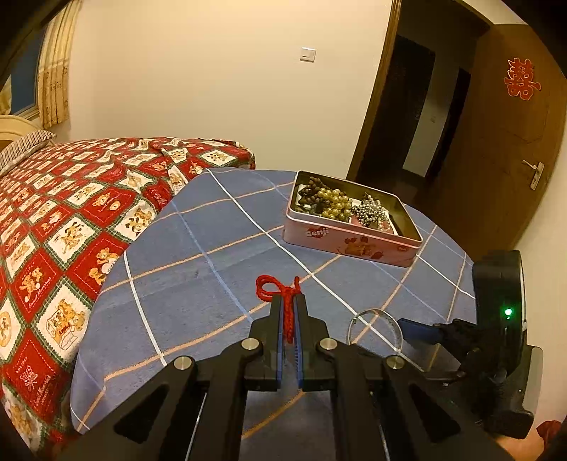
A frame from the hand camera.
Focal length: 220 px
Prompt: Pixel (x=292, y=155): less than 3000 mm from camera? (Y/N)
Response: Y

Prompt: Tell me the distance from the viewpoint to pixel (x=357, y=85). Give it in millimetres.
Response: Its depth is about 1037 mm.

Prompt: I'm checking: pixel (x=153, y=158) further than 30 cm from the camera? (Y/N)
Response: Y

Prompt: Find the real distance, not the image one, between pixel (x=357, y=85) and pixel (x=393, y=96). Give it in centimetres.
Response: My estimate is 173.7 cm.

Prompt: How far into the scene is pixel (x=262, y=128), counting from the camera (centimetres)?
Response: 131.2 cm.

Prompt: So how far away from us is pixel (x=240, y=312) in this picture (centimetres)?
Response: About 19.8 cm.

